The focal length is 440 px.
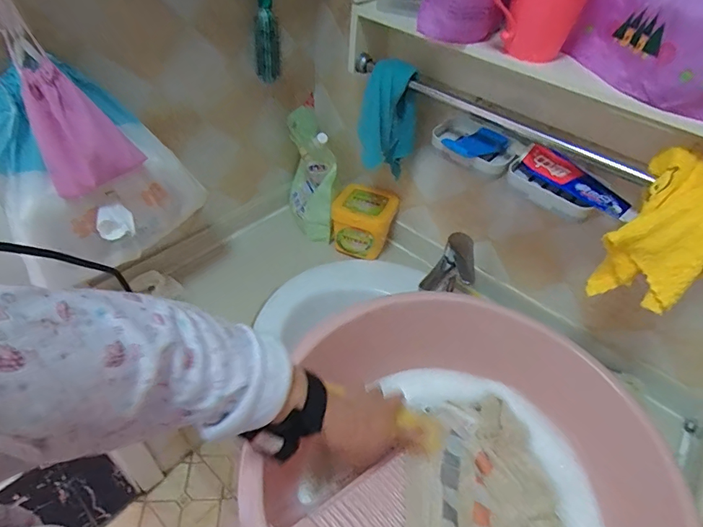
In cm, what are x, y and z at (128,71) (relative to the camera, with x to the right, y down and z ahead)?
(-32.1, -27.7, 63.5)

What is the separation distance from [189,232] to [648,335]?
2.725 feet

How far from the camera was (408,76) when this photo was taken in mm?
661

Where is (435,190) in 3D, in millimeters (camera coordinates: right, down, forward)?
(162, -141, 852)

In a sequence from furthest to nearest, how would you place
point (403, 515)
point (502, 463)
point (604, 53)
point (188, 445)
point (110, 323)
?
point (188, 445) → point (502, 463) → point (604, 53) → point (403, 515) → point (110, 323)

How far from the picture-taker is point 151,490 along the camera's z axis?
1.24 metres

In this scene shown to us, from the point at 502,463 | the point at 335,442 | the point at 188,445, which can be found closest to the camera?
the point at 335,442

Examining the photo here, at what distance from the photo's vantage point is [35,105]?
47.3 centimetres

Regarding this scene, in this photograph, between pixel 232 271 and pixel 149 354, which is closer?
pixel 149 354

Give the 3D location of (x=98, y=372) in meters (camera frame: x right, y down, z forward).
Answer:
(-0.151, 0.065, 0.260)

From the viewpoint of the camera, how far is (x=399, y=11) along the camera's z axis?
0.65 metres

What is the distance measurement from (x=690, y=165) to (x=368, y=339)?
43.1 centimetres

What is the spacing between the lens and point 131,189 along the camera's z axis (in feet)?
1.97

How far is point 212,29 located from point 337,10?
0.719 ft

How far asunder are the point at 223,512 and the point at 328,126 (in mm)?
1072

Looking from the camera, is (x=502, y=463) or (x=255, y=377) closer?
(x=255, y=377)

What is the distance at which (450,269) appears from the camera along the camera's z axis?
0.77 m

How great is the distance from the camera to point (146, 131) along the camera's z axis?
23.73 inches

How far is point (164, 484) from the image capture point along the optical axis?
4.103 feet

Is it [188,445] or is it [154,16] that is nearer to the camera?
[154,16]

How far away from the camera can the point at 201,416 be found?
0.36m

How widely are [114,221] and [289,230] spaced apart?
0.48 meters

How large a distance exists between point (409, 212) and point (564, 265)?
12.25 inches
